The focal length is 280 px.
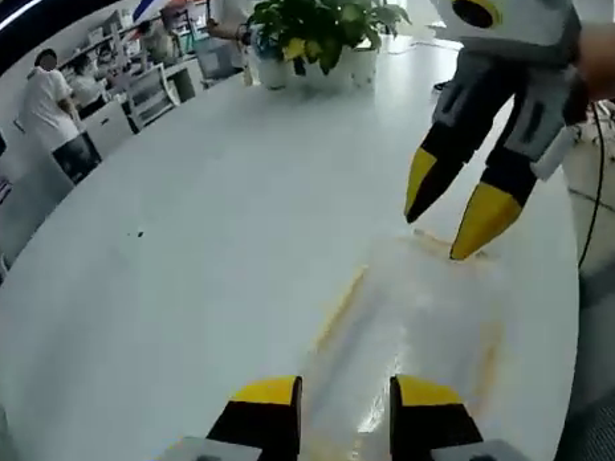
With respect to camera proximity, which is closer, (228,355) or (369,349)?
(369,349)

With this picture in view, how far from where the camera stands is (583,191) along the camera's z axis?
130.7cm

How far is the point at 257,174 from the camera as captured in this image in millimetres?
446

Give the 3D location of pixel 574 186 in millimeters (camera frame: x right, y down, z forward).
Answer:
(1951, -381, 1358)

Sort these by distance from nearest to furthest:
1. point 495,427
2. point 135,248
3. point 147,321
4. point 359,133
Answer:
point 495,427 < point 147,321 < point 135,248 < point 359,133

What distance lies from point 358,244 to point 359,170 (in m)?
0.142

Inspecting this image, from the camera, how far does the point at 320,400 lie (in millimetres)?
201

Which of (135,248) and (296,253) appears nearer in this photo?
(296,253)

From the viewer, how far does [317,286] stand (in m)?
0.280

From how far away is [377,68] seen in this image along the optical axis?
2.636ft

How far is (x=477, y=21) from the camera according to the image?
0.098 meters

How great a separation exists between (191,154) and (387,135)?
0.409 meters

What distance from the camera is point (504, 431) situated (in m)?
0.140

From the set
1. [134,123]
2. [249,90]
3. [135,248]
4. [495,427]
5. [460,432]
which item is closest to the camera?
[460,432]

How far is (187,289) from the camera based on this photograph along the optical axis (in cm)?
31.1

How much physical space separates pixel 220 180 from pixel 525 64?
44.4 centimetres

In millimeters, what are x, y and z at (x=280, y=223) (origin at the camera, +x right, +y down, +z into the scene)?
(-35, -9, 355)

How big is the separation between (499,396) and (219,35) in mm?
1670

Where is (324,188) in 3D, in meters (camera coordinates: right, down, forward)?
(0.022, -0.058, 0.386)

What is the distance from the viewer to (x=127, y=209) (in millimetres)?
478

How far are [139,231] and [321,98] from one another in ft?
1.649

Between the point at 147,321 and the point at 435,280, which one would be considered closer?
the point at 435,280

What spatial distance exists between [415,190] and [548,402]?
0.224 meters
